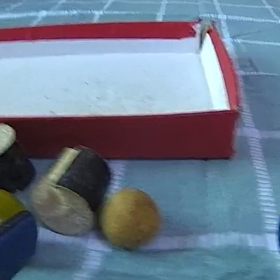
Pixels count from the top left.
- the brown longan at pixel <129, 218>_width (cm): 3
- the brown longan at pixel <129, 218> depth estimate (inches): 7
